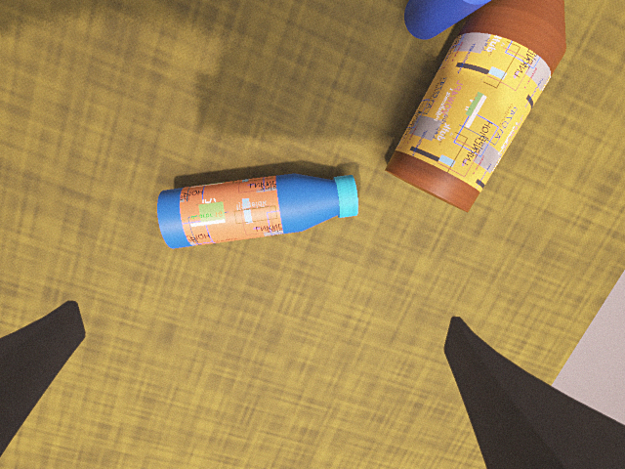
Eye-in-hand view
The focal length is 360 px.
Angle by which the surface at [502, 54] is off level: 23°
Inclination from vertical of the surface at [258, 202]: 70°
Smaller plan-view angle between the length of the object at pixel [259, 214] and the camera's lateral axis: 7°
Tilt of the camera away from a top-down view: 16°
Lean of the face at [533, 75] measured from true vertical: 71°
